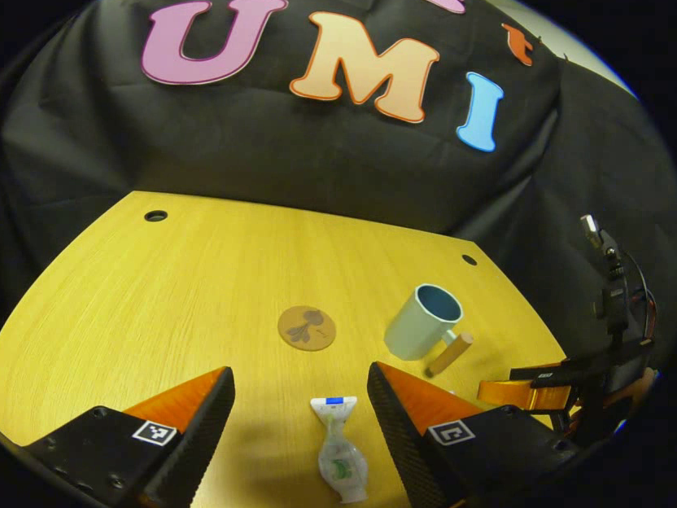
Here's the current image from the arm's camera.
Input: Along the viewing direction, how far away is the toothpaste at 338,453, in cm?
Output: 18.6 cm
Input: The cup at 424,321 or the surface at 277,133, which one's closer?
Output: The cup at 424,321
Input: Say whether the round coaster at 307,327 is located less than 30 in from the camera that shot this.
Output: Yep
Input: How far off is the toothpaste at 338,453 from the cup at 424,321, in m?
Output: 0.198 m
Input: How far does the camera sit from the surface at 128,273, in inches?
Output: 12.1 in
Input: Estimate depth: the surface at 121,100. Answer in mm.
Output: 329 mm
